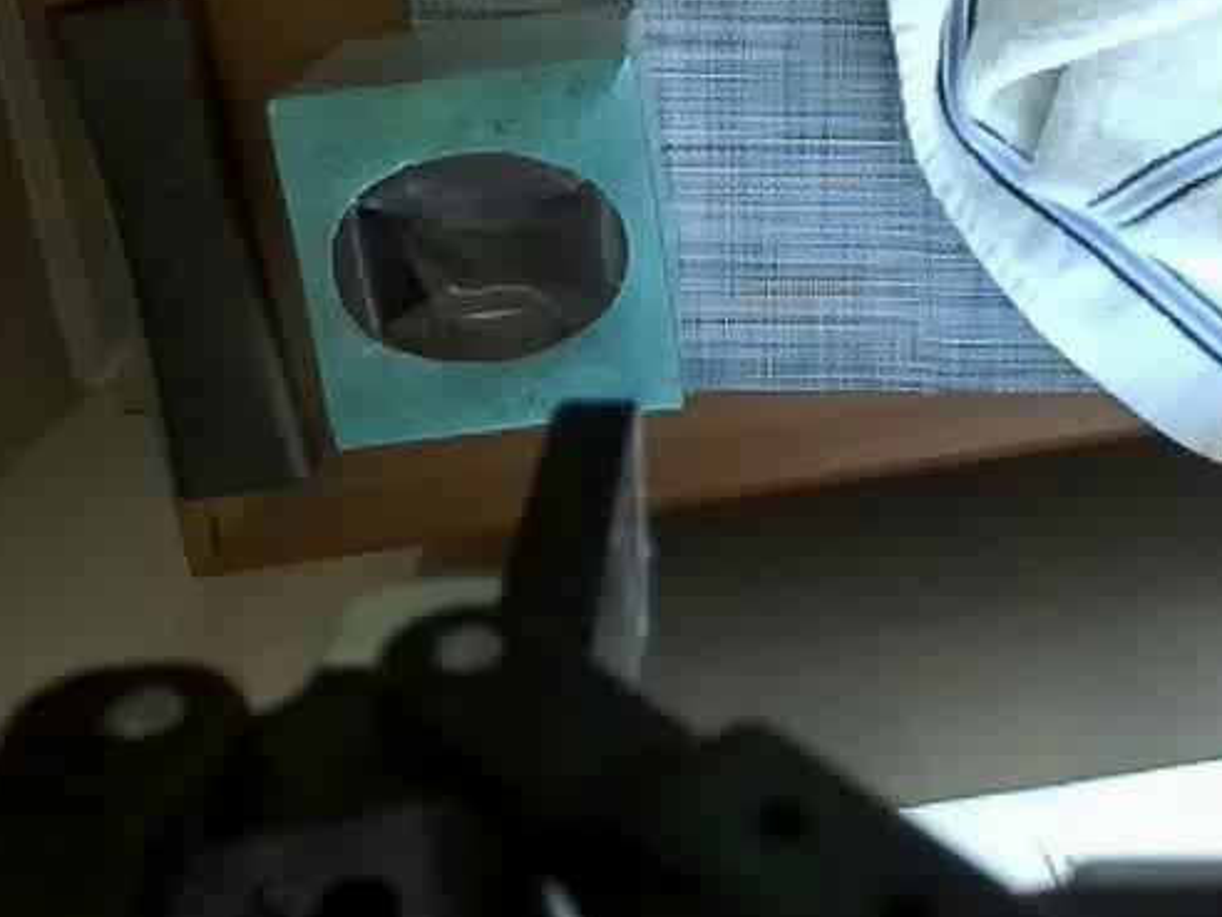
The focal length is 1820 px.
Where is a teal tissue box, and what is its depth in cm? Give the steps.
Pixel: (465, 135)
Opposite edges: (293, 251), (660, 202)
Size in the image = sqrt((660 - 293)^2 + (251 - 202)^2) = 370 px
Real size ≈ 11.5 cm
Distance from the camera = focal length * real size / size in the image = 1820 * 11.5 / 370 = 56.6 cm
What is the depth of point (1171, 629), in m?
0.702
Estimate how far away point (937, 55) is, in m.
0.665
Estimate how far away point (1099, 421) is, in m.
0.718
